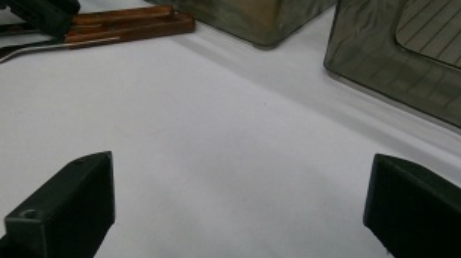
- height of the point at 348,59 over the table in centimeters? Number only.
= 1.6
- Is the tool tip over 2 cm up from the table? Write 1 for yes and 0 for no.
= 1.
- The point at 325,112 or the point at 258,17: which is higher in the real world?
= point at 258,17
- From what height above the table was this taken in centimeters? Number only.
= 13.1
